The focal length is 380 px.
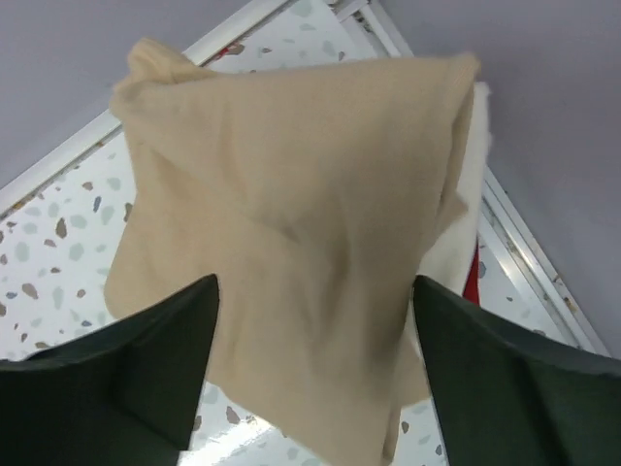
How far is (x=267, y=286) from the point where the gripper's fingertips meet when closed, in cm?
9.7

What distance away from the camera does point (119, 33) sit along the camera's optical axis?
0.998 ft

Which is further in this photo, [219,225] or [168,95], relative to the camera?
[219,225]

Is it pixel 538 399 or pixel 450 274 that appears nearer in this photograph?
pixel 538 399

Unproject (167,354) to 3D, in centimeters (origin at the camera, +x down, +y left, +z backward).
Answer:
(2.9, 3.8, -9.7)

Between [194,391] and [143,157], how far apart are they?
19.7 cm

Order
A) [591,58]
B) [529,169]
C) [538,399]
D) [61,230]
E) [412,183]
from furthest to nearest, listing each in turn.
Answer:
[61,230]
[529,169]
[591,58]
[412,183]
[538,399]

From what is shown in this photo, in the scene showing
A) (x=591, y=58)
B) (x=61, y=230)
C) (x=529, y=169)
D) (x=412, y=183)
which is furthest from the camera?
(x=61, y=230)

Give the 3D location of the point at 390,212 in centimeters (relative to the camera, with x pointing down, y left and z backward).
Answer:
(-1.2, -3.3, -17.3)

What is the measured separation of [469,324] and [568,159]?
0.22 meters

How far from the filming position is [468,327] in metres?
0.09

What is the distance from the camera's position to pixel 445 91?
16.3 cm

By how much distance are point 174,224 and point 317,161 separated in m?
0.14

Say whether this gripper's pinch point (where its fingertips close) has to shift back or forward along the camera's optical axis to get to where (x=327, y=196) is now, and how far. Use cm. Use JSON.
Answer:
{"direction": "forward", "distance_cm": 3.9}

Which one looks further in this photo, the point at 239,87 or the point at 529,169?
the point at 529,169

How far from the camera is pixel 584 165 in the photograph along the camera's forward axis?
24.4 centimetres

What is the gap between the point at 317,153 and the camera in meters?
0.19

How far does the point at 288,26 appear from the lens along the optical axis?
1.165ft

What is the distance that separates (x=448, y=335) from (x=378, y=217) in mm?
77

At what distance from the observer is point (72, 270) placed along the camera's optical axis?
15.31 inches

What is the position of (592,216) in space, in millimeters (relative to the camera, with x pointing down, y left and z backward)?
(-16, -193, -266)

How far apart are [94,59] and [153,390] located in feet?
1.06

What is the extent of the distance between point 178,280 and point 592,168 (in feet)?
0.94

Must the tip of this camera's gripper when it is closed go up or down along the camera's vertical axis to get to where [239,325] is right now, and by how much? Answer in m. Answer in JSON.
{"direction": "down", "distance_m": 0.040}

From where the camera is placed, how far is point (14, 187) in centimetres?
38.4

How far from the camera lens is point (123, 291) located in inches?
11.30

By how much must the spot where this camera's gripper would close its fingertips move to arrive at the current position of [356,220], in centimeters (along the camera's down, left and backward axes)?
(-2.6, -1.9, -3.0)
